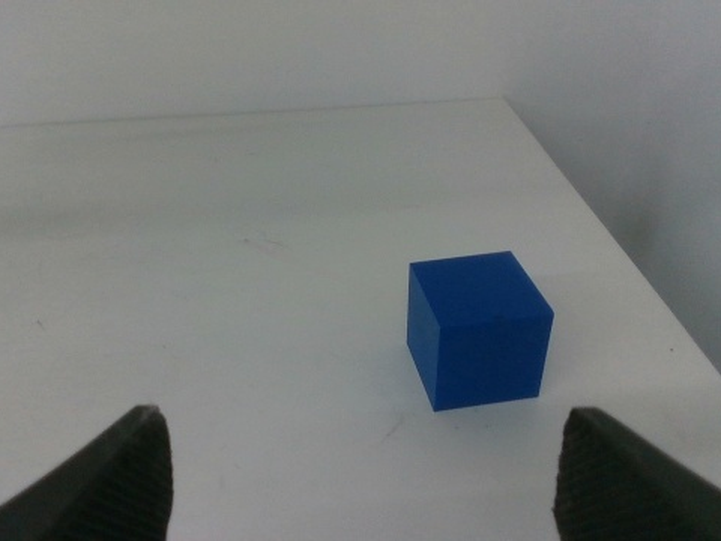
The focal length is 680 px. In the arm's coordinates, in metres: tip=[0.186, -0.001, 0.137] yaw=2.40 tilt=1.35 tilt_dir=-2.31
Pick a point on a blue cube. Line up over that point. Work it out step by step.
Blue cube: pixel (478, 310)
Going straight down, the gripper lands: below the image
Offset right in the image ≈ 0.054 m
Offset up in the image ≈ 0.154 m
Image right, in the arm's axes = (cos(yaw), sin(yaw)) = (cos(2.40), sin(2.40)) = (-0.737, 0.675)
Image up, in the arm's axes = (-sin(yaw), cos(yaw)) = (-0.675, -0.737)
Move = offset right · image right + offset up · image up = 0.054 · (-0.737, 0.675) + 0.154 · (-0.675, -0.737) = (-0.144, -0.077) m
Target = tip + move = (0.186, -0.001) + (-0.144, -0.077) = (0.042, -0.078) m
Length of the move = √((-0.144)² + (-0.077)²) = 0.163 m
Lined up to begin with (within 0.02 m)? 0.163 ≥ 0.02, so no
